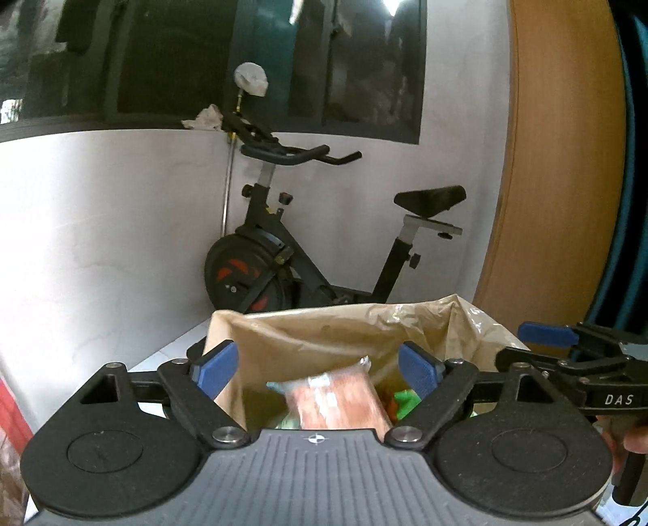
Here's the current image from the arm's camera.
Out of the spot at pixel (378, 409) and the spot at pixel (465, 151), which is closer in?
spot at pixel (378, 409)
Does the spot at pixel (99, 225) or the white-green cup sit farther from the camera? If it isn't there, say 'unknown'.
unknown
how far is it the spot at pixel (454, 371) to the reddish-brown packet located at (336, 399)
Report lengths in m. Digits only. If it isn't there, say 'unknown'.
0.178
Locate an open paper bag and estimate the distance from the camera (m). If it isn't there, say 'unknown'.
(324, 336), 0.344 m
